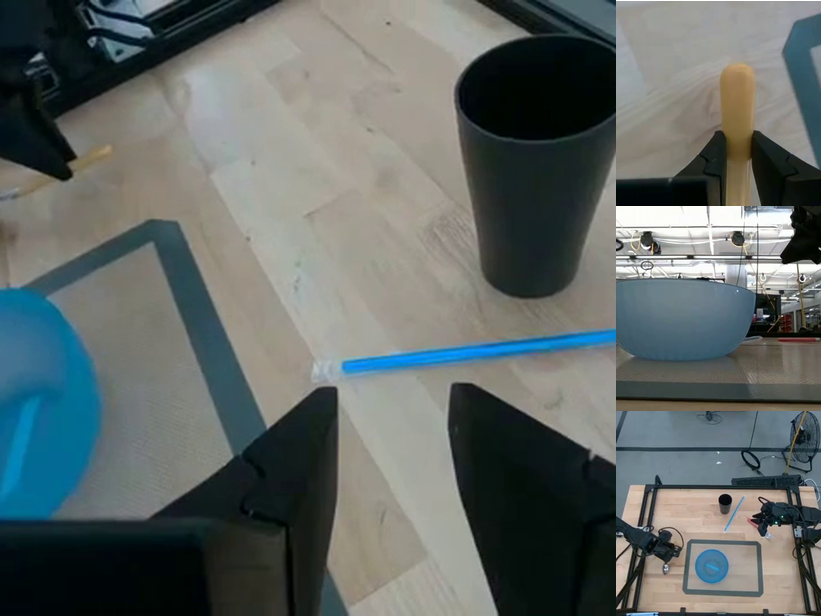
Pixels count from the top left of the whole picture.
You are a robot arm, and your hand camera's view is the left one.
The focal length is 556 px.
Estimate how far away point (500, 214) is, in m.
0.278
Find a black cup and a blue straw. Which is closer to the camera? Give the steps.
Black cup: at (540, 154), depth ≈ 23.3 cm
Blue straw: at (584, 343), depth ≈ 31.0 cm
Comparison: 23.3 < 31.0
Answer: black cup
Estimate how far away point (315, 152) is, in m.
0.456
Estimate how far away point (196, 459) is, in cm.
33.0
